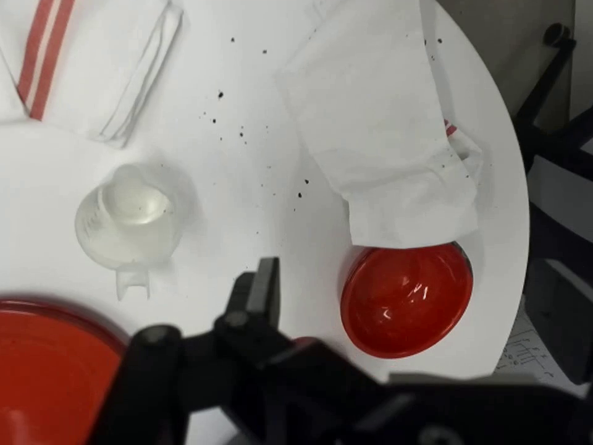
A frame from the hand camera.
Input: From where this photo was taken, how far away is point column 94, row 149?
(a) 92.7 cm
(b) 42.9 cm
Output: b
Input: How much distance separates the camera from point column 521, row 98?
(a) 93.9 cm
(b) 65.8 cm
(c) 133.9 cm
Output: c
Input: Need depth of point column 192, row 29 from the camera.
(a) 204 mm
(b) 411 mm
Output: b
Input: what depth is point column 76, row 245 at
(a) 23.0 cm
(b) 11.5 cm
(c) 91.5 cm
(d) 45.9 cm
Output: d
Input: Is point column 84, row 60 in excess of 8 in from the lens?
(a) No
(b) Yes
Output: b
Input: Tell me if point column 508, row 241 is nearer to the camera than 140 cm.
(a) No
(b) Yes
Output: b
